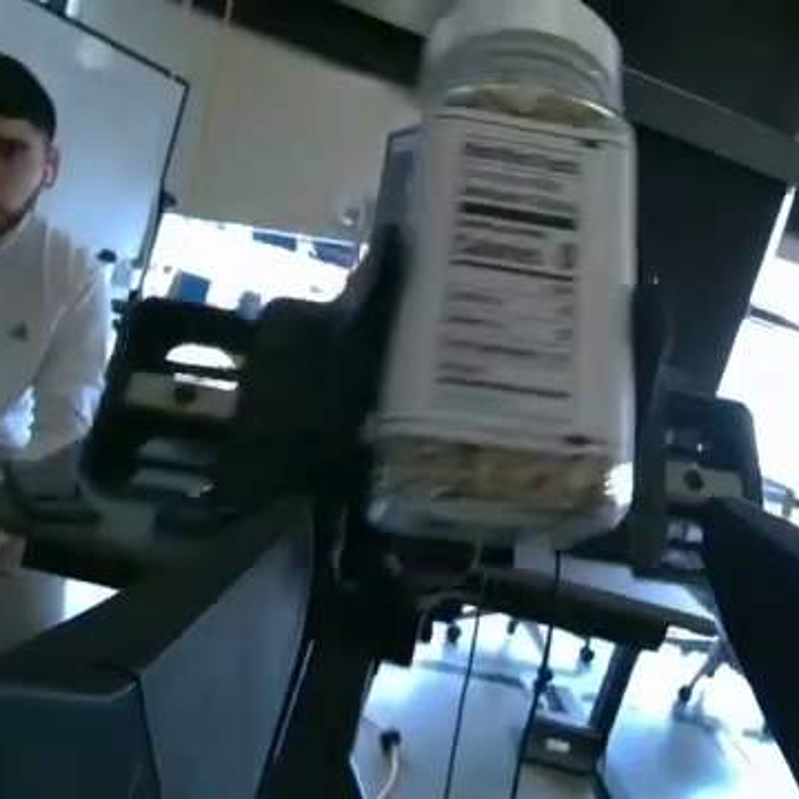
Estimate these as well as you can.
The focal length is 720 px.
Input: How far must the fingertips go to be at the white-capped jar at pixel (502, 440)? Answer in centimetres. Number only.
Output: 1.5
